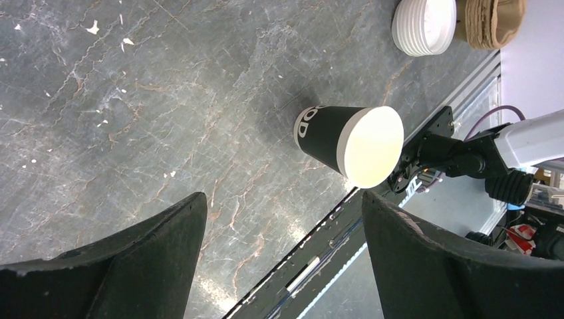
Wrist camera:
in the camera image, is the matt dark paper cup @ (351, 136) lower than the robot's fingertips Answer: No
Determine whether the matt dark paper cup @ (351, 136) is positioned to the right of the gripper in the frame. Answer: Yes
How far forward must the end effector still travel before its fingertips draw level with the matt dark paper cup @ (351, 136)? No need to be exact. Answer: Approx. 11 cm
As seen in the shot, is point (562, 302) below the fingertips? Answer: Yes
